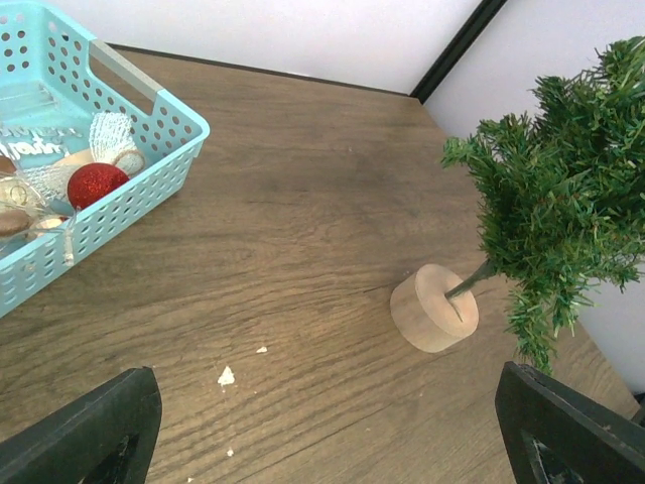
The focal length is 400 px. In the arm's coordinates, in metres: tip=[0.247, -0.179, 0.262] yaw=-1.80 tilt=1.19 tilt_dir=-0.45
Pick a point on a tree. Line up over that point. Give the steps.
Tree: at (558, 173)
Where the gripper would land: below the picture
Gap right in the picture: about 0.190 m
Gap up in the picture: about 0.187 m
Picture right, in the arm's axes = (cos(yaw), sin(yaw)) = (cos(-1.80), sin(-1.80)) = (-0.227, -0.974)
Picture up, in the arm's axes = (-sin(yaw), cos(yaw)) = (0.974, -0.227)
Move = gap right * picture right + gap up * picture up = 0.190 * (-0.227, -0.974) + 0.187 * (0.974, -0.227) = (0.139, -0.228) m
Target = tip + move = (0.247, -0.179) + (0.139, -0.228) = (0.386, -0.407) m
Distance to move = sqrt(0.139^2 + (-0.228)^2) = 0.267 m
Lined up to begin with (within 0.02 m)? 0.267 >= 0.02, so no
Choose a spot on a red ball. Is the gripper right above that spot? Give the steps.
Red ball: at (93, 180)
Where the gripper would land: below the picture
Gap right in the picture: about -0.114 m
Gap up in the picture: about 0.207 m
Picture right, in the arm's axes = (cos(yaw), sin(yaw)) = (cos(-1.80), sin(-1.80)) = (-0.227, -0.974)
Picture up, in the arm's axes = (-sin(yaw), cos(yaw)) = (0.974, -0.227)
Move = gap right * picture right + gap up * picture up = -0.114 * (-0.227, -0.974) + 0.207 * (0.974, -0.227) = (0.227, 0.064) m
Target = tip + move = (0.247, -0.179) + (0.227, 0.064) = (0.474, -0.115) m
Distance to move = sqrt(0.227^2 + 0.064^2) = 0.236 m
Lined up (within 0.02 m)? 0.236 >= 0.02, so no
